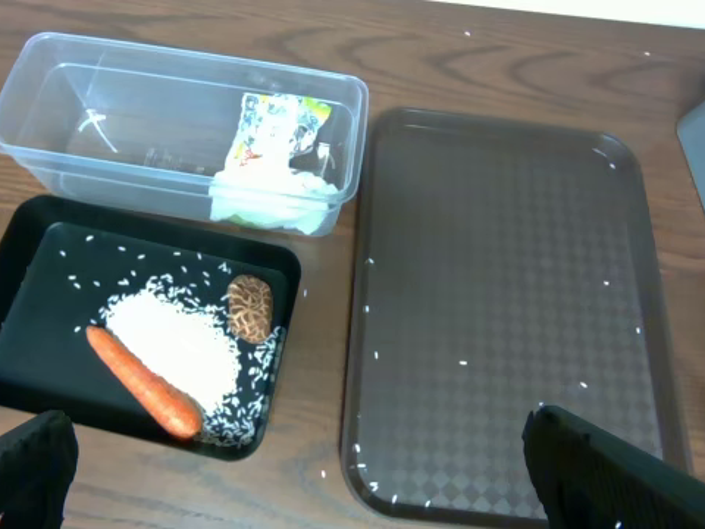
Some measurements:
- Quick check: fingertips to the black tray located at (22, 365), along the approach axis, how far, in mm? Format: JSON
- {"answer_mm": 267}
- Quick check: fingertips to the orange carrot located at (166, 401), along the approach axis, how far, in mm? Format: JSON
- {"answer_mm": 230}
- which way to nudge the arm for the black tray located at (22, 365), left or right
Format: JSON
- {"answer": "left"}
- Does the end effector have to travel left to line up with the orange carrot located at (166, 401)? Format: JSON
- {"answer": true}
